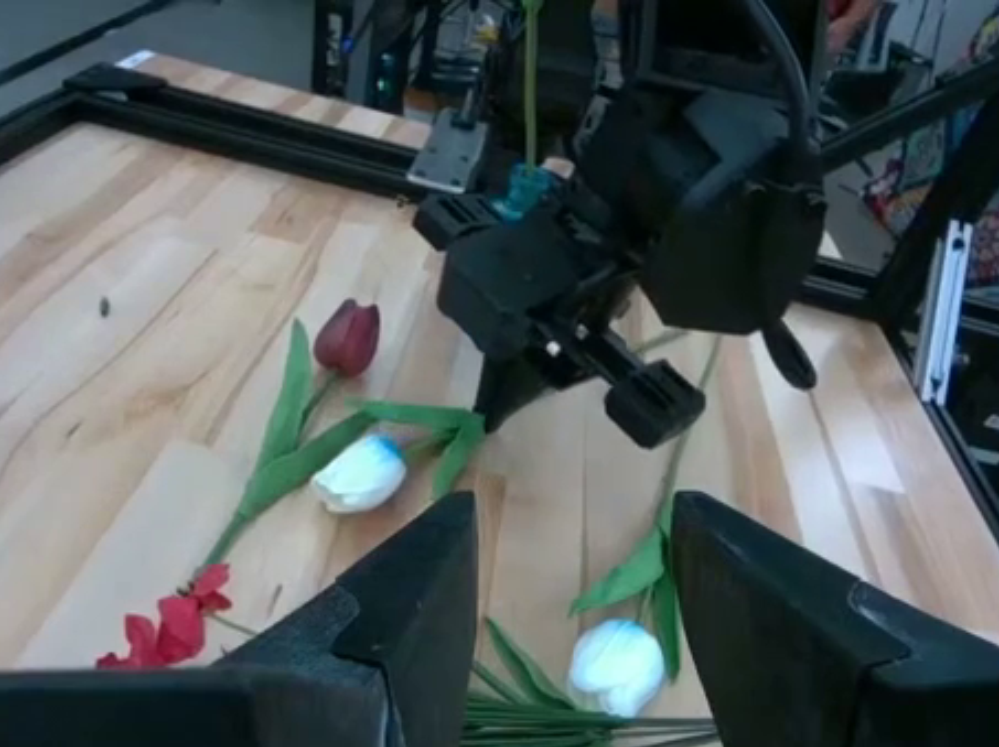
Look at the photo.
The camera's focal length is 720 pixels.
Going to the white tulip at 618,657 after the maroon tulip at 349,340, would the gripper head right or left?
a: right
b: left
a
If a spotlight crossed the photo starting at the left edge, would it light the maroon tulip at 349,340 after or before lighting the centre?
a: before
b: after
a
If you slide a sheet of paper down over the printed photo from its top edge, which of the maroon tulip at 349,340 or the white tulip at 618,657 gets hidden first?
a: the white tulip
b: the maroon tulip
b
